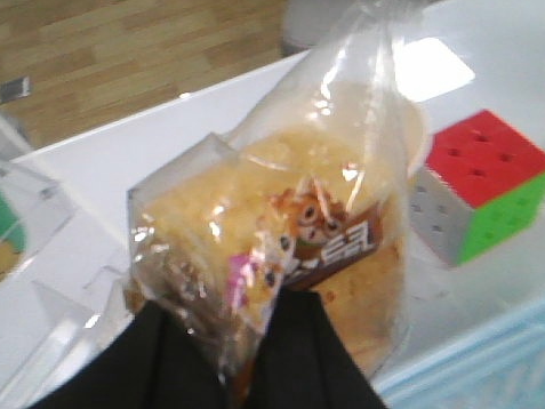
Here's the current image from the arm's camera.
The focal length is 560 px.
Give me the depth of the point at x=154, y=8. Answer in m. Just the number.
2.48
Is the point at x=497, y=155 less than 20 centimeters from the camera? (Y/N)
N.
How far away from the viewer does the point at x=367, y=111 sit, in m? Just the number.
0.13
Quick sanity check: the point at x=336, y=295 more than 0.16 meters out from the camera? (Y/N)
N.
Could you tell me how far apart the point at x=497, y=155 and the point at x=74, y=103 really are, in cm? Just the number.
192
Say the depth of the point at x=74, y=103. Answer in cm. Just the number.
212
